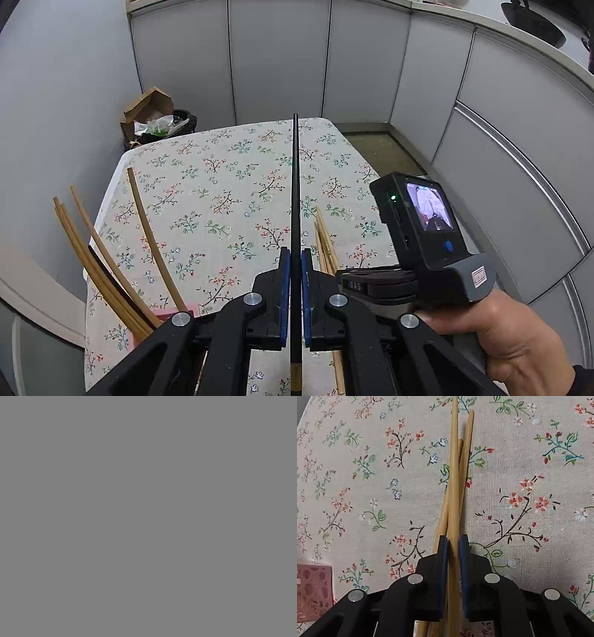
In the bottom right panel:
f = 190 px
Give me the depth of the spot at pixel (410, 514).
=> 6.6 in
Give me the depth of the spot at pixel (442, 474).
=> 6.4 in
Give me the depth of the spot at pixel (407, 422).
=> 7.4 in
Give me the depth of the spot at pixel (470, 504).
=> 5.8 in
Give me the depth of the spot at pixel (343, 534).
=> 7.8 in
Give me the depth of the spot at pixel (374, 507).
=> 7.3 in
